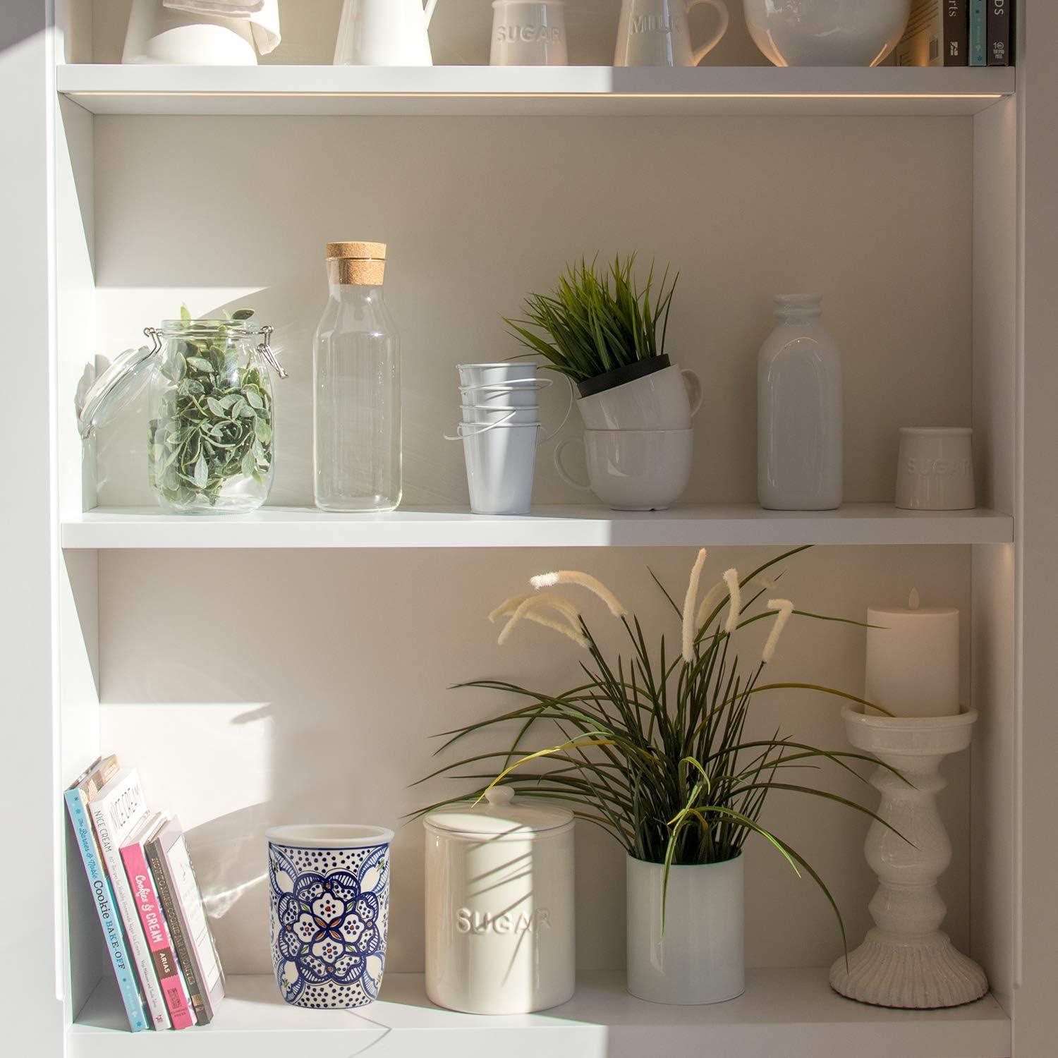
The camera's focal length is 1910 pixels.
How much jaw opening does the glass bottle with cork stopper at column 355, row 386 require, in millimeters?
84 mm
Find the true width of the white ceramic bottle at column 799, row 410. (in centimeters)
8.2 cm
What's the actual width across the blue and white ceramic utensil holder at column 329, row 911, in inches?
4.5 in
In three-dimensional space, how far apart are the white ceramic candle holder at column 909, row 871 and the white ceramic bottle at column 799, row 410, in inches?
18.6 in
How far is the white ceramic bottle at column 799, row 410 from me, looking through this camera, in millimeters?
1891 mm
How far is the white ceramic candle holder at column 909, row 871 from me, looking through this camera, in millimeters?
1911 mm
